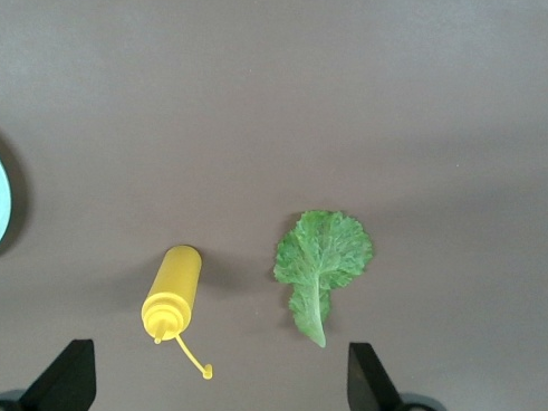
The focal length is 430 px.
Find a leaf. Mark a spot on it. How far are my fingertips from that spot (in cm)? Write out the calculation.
Where the fingertips would meet: at (225, 352), depth: about 16.4 cm
Leaf: at (326, 251), depth: about 52.9 cm
Forward = object depth - fingertip depth = 52.9 - 16.4 = 36.5 cm
Right of the fingertips: about 10.0 cm
Down from the fingertips: about 1.0 cm
Straight-line distance = sqrt(forward^2 + right^2 + down^2) = sqrt(36.5^2 + 10.0^2 + 1.0^2) = 37.9 cm
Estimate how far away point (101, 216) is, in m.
0.527
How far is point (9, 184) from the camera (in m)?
0.513
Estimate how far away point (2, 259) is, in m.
0.537
